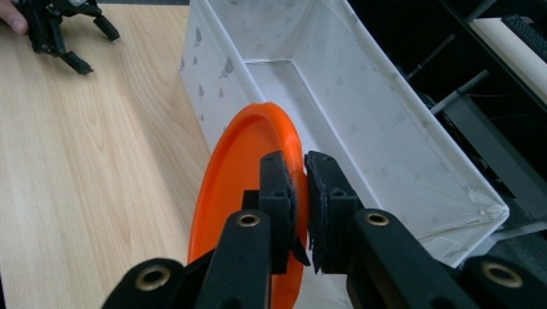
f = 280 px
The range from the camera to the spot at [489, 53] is 92.7 cm.
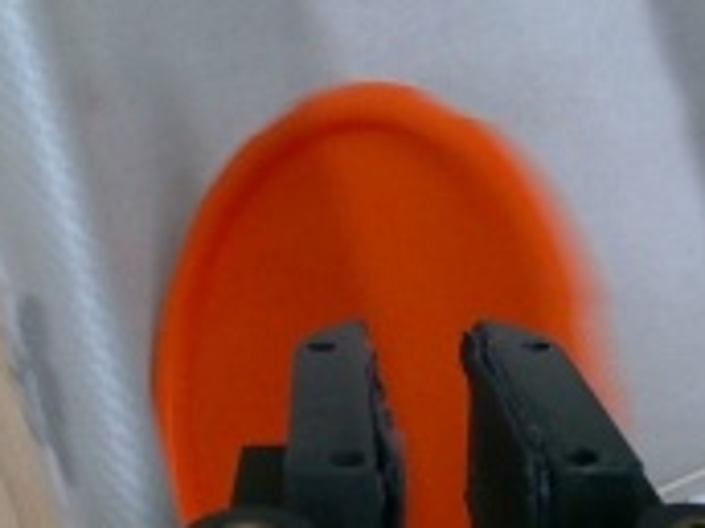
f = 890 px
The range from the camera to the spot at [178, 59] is 26.9 cm.
